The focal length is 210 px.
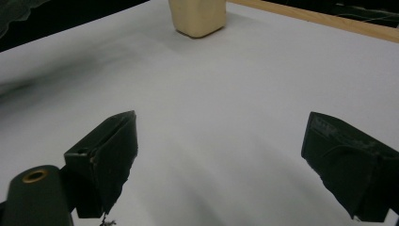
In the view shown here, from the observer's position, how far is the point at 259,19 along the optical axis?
397 mm

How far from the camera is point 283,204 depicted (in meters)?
0.158

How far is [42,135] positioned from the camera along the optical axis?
24.2 cm

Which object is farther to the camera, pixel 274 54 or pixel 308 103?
pixel 274 54

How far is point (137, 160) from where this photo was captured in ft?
0.662

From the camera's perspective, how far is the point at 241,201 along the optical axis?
0.536 ft

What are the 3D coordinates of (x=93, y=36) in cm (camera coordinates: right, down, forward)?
(-22.4, -16.2, 43.2)

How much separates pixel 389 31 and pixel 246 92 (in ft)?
1.007

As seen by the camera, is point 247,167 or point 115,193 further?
point 247,167

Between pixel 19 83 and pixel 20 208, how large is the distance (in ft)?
1.269

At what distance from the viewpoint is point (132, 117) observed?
0.086m

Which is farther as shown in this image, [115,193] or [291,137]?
[291,137]

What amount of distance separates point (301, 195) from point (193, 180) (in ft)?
0.290

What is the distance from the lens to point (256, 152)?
0.193 m

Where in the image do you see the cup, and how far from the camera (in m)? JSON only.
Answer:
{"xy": [198, 16], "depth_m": 0.335}

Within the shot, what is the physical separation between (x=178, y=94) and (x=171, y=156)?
9.3 cm

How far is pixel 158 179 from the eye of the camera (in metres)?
0.185

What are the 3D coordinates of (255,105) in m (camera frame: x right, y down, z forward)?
(0.065, -0.008, 0.235)
